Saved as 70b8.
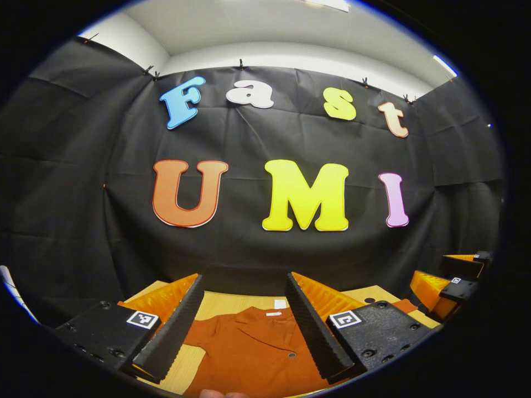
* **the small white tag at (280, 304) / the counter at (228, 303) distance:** 21.4 centimetres
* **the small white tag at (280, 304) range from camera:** 61.2 centimetres
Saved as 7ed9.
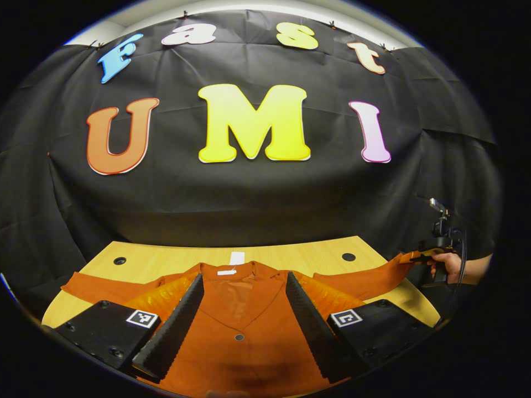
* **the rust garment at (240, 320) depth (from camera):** 29.4 centimetres
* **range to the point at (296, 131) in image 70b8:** 70.0 centimetres
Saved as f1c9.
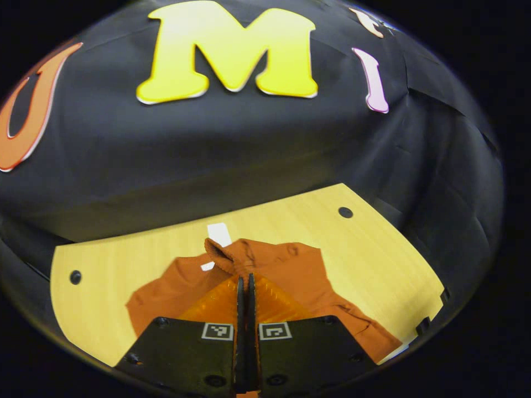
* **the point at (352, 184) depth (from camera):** 70.6 centimetres
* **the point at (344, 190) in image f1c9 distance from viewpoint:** 63.2 centimetres
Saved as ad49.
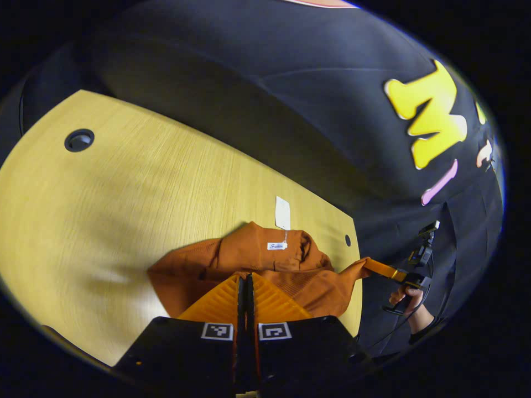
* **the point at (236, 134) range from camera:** 35.9 centimetres
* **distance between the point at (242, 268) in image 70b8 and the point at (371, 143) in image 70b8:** 86.7 centimetres
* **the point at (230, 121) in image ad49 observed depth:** 32.4 centimetres
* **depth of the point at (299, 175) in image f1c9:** 52.6 centimetres
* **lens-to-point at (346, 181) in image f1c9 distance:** 66.8 centimetres
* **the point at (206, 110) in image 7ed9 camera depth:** 46.7 centimetres
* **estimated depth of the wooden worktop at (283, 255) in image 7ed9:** 61.0 centimetres
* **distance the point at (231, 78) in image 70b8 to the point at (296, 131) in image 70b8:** 49.7 centimetres
